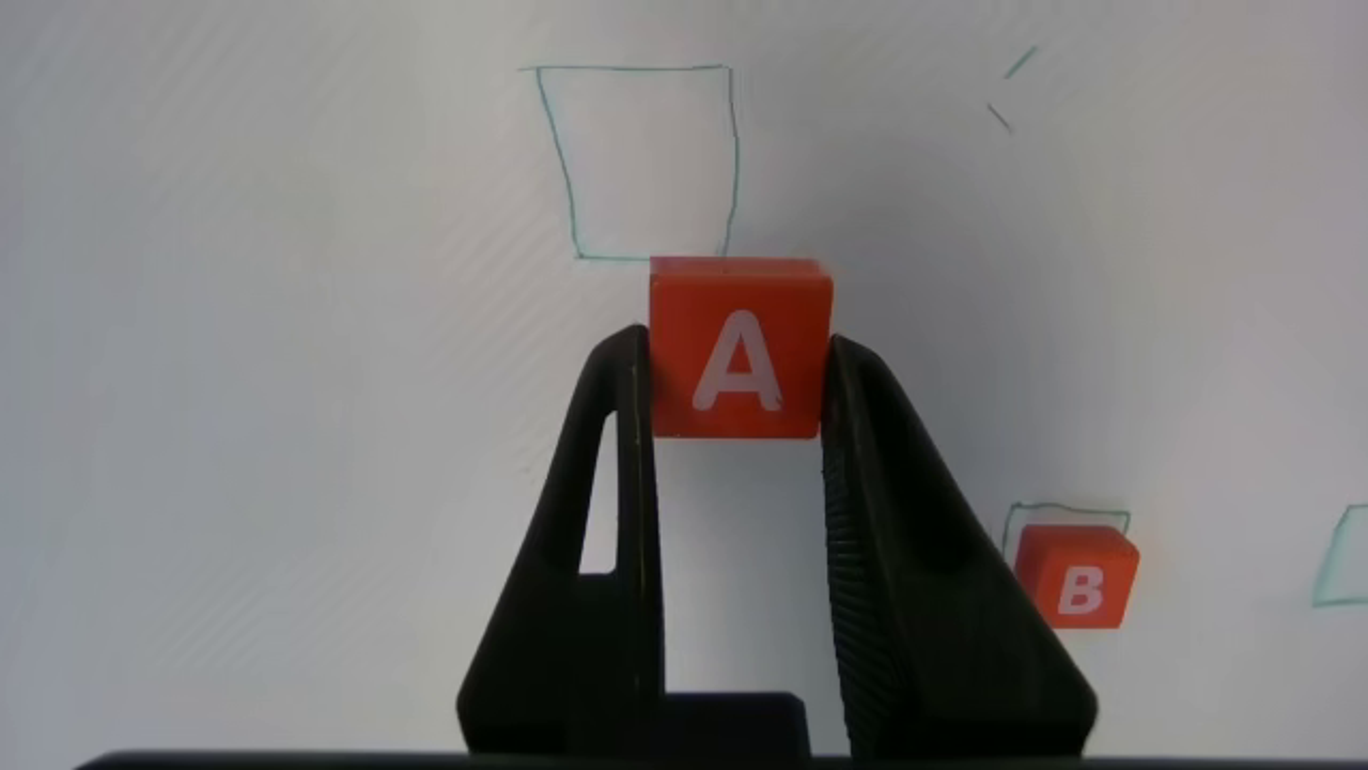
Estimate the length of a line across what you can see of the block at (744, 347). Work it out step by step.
True span ~ 3.0 cm
Endpoints: (650, 347), (826, 347)
Span in pixels = 826 - 650 = 176 px
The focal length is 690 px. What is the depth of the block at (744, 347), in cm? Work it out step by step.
Distance from the camera = focal length * true span / span in pixels = 690 * 3.0 / 176 = 11.8 cm
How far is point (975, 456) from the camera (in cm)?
21.2
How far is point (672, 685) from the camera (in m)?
0.24
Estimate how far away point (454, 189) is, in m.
0.18
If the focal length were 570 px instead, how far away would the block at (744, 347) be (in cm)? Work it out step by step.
Distance from the camera = focal length * true span / span in pixels = 570 * 3.0 / 176 = 9.7 cm
